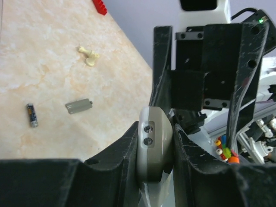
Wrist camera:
Estimate the distance from the camera to pixel (x=224, y=122).
1. 16.5 inches
2. 4.2 inches
3. 8.4 inches
4. 32.7 inches
Answer: 4. 32.7 inches
Which of the two, the remote at (x=155, y=148) or pixel (x=196, y=158), is further from the camera?
1. the remote at (x=155, y=148)
2. pixel (x=196, y=158)
Answer: 1. the remote at (x=155, y=148)
Estimate the camera's range to the table at (x=2, y=125).
1. 25.9 inches
2. 11.9 inches
Answer: 2. 11.9 inches
